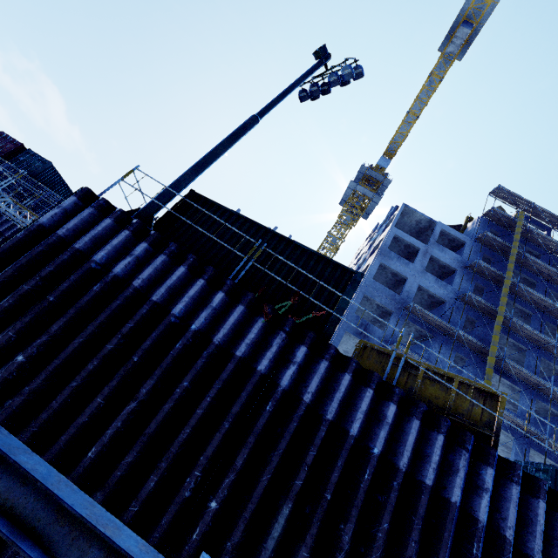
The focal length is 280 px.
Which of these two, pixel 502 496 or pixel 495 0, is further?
pixel 495 0

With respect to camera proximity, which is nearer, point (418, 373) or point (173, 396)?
point (173, 396)

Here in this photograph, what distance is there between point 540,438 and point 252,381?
26.9m

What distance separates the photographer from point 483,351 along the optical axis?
2289 cm

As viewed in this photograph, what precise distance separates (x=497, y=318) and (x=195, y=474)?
1049 inches

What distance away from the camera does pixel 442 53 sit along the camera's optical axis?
120ft

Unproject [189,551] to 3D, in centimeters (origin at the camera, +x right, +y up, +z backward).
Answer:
(-128, -391, -400)

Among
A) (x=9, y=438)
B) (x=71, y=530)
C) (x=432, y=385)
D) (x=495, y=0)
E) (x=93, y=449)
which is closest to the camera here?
(x=71, y=530)

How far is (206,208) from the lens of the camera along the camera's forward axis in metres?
8.73

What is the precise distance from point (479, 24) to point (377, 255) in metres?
32.5

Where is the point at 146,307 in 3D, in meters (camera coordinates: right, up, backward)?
(-2.56, -0.55, -5.40)

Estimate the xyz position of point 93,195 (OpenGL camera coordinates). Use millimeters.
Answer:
(-4265, 1917, -6422)

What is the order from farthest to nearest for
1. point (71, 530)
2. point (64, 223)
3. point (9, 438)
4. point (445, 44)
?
1. point (445, 44)
2. point (64, 223)
3. point (9, 438)
4. point (71, 530)

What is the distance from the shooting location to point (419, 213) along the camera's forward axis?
98.7 feet

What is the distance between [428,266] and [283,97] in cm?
2547

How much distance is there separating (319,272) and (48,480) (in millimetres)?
6428

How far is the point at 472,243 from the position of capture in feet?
95.6

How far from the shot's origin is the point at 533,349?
81.3ft

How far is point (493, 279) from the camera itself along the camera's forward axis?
87.5 feet

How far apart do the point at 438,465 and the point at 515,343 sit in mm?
27243

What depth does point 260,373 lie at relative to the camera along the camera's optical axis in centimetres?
520

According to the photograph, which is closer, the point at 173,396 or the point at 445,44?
the point at 173,396

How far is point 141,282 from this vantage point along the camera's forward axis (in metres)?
5.62
